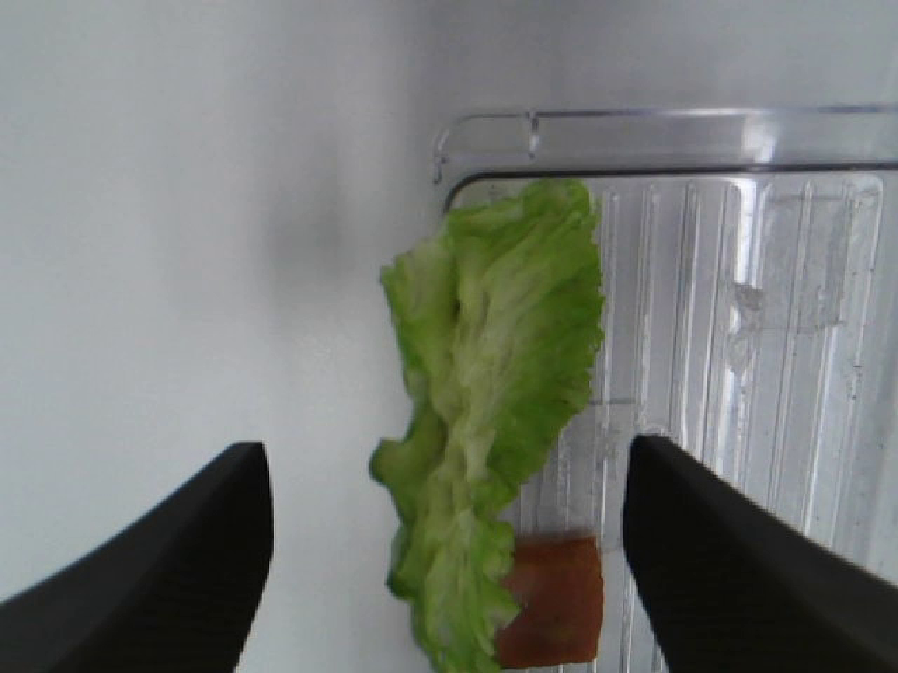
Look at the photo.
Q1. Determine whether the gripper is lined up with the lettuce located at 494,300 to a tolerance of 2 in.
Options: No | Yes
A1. Yes

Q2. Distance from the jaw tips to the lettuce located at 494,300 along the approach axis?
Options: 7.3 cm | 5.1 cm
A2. 5.1 cm

